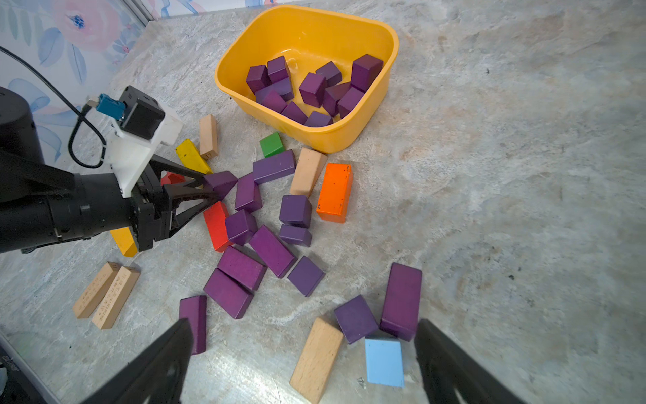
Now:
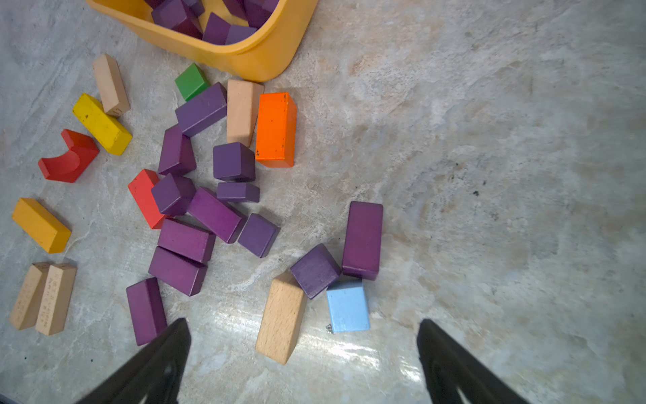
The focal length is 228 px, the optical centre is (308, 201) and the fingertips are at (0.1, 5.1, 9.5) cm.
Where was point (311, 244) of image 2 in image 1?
[351, 294]
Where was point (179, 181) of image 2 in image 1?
[248, 217]
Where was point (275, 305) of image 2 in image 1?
[315, 342]
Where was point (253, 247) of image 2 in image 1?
[300, 286]
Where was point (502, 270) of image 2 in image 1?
[540, 358]
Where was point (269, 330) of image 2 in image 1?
[306, 367]
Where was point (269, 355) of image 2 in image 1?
[302, 392]
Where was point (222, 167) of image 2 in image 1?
[287, 212]
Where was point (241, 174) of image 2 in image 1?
[301, 221]
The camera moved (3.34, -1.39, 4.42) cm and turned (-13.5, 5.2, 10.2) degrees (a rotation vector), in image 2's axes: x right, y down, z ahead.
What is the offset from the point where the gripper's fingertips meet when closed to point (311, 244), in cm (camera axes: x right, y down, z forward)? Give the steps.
Same point in image 1: (351, 294)
Lens distortion: small
With the camera's turn undone = (351, 294) rotated by (13.5, -5.2, -10.2) degrees = (338, 229)
Disparity in x = 338 - 311 = 27 px
Pixels from centre = 338 - 308 = 30 px
Depth = (focal length × move right - pixels from centre × move ahead) / disparity = (228 × 3.34 - 30 × 4.42) / 27 = (761.52 - 132.6) / 27 = 628.92 / 27 = 23.3 cm
Right of the camera ≈ 0.3 cm
Down from the camera ≈ 4.1 cm
From the fingertips = (right, down, depth) - fingertips = (0.3, 4.1, 23.3) - (0.1, 5.1, 9.5) = (0.2, -1.0, 13.8) cm
Would closing now pinch that exact spot? no
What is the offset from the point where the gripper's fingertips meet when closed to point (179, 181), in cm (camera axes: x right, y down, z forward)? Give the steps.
Same point in image 1: (248, 217)
Lens distortion: small
With the camera's turn undone = (248, 217) rotated by (13.5, -5.2, -10.2) degrees = (224, 176)
Disparity in x = 224 - 179 = 45 px
Pixels from centre = 224 - 308 = -84 px
Depth = (focal length × move right - pixels from centre × move ahead) / disparity = (228 × 3.34 - (-84) × 4.42) / 45 = (761.52 - (-371.28)) / 45 = 1132.8 / 45 = 25.2 cm
Right of the camera = (x - centre x) × depth / focal length = (179 - 308) × 25.2 / 228 = -14.3 cm
Down from the camera = (y - centre y) × depth / focal length = (181 - 201) × 25.2 / 228 = -2.2 cm
From the fingertips = (right, down, depth) - fingertips = (-14.3, -2.2, 25.2) - (0.1, 5.1, 9.5) = (-14.4, -7.3, 15.7) cm
Would closing now pinch that exact spot? no
